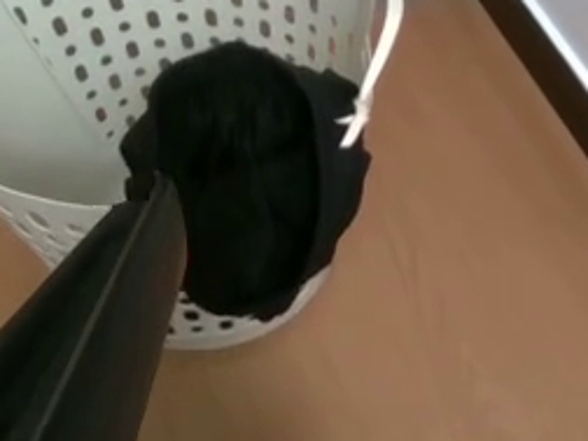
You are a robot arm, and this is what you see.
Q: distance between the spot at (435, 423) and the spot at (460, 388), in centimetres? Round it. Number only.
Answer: 5
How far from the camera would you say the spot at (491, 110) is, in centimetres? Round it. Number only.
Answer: 110
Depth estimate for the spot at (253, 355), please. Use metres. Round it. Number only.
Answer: 0.89
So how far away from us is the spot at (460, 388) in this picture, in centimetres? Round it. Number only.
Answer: 85
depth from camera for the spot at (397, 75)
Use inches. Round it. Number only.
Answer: 45
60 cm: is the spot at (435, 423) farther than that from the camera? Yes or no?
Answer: Yes.
